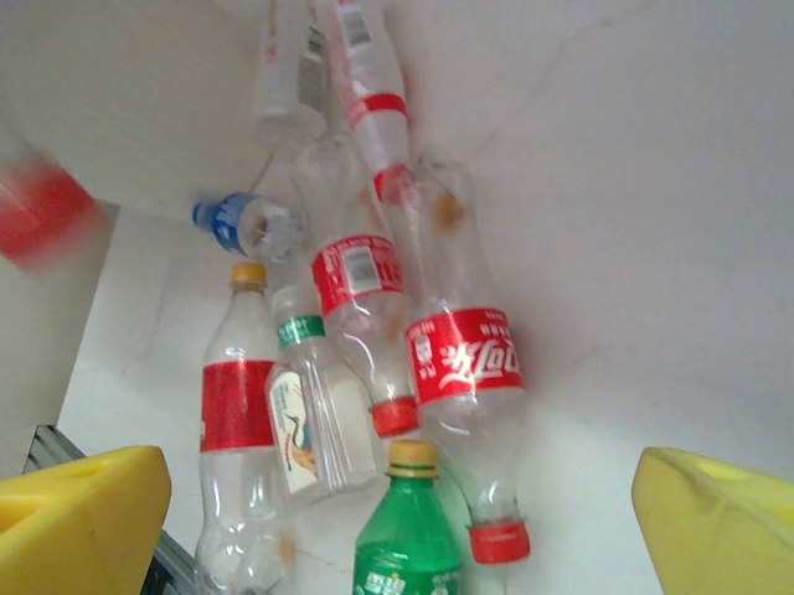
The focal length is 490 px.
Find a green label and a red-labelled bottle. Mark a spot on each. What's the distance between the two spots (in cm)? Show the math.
Green label: pixel (302, 327), depth: about 35.6 cm
Red-labelled bottle: pixel (462, 347), depth: about 25.5 cm
Difference across the image: about 10.3 cm
Depth difference = 35.6 - 25.5 = 10.1 cm
Distance = sqrt(difference across the image^2 + depth difference^2) = sqrt(10.3^2 + 10.1^2) = 14.4 cm
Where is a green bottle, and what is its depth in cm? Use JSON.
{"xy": [406, 548], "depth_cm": 25.9}
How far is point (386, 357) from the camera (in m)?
0.312
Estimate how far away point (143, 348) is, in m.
0.580
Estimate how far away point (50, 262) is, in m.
0.691
